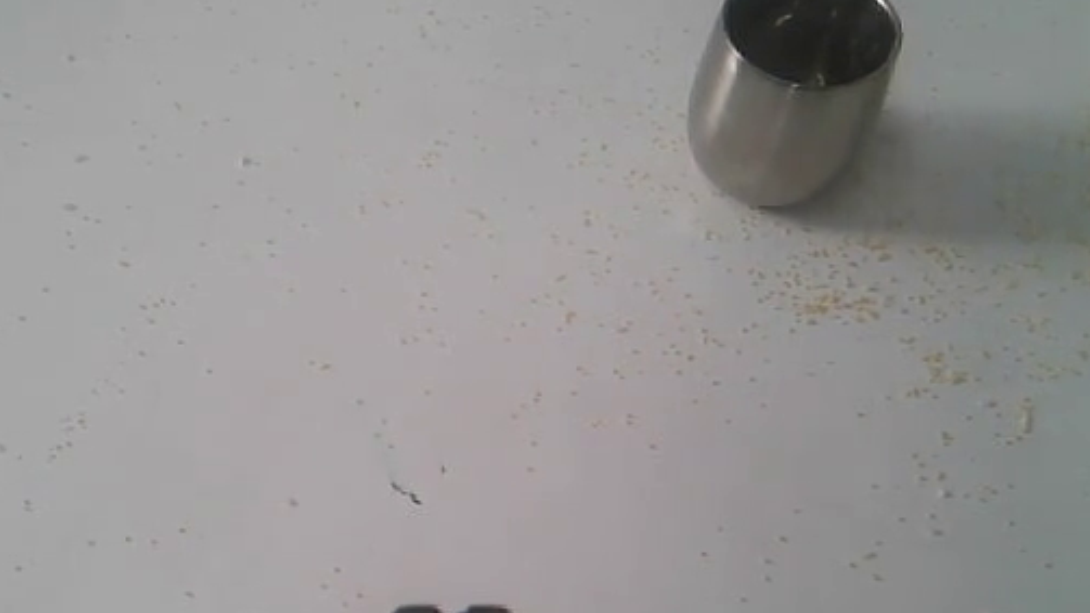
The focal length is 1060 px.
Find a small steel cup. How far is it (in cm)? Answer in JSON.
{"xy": [800, 53], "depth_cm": 44.6}
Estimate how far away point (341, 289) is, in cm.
44.7
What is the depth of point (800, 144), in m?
0.413
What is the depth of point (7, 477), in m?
0.409
